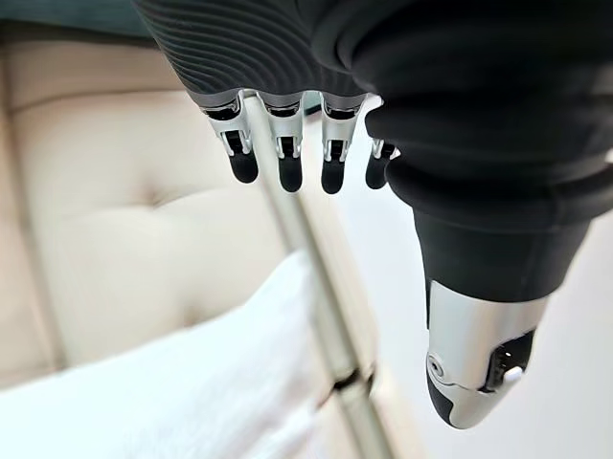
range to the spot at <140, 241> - 42 centimeters
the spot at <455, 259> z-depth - 6 centimeters
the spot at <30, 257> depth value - 37 centimeters
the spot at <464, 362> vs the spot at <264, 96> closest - The spot at <464, 362>
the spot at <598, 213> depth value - 5 centimeters
